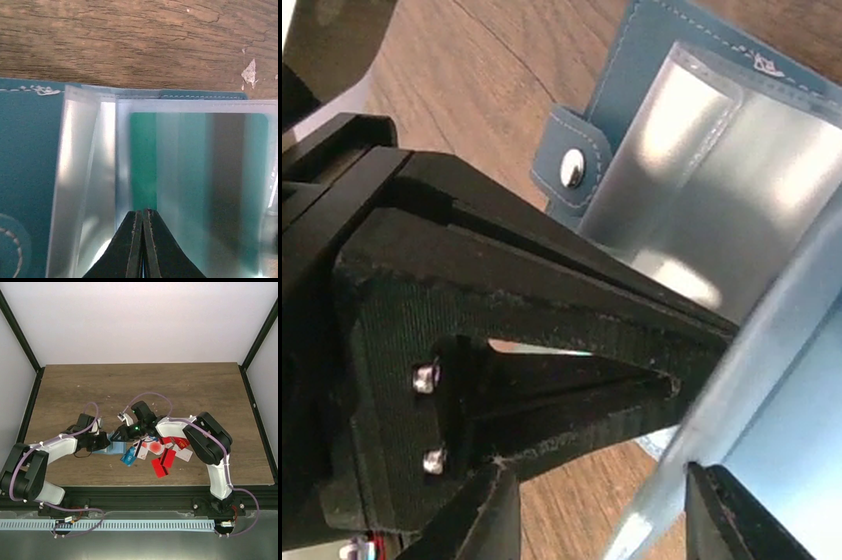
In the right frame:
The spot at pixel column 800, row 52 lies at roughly 13.7 centimetres from the camera.
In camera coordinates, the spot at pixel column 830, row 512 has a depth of 11.1 centimetres.
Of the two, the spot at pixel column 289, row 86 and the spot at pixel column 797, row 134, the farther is the spot at pixel column 797, row 134.
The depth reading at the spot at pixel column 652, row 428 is 12.8 centimetres.
